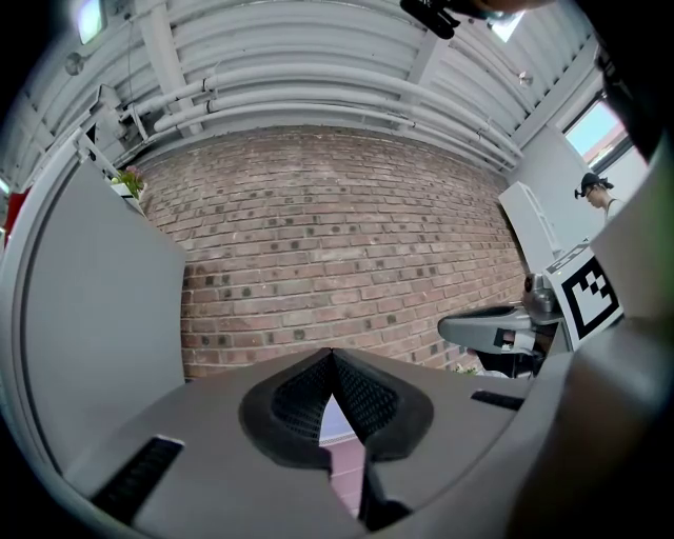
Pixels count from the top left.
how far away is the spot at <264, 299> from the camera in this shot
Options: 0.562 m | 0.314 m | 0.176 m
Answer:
0.562 m
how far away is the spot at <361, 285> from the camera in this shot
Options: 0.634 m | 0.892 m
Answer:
0.634 m
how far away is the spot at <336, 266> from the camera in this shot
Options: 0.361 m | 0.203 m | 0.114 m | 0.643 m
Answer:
0.643 m
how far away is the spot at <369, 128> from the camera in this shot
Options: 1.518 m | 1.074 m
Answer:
1.074 m
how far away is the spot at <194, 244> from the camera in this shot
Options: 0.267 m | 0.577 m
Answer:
0.577 m
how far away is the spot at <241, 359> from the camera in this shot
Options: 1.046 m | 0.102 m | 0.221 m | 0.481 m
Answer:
0.481 m
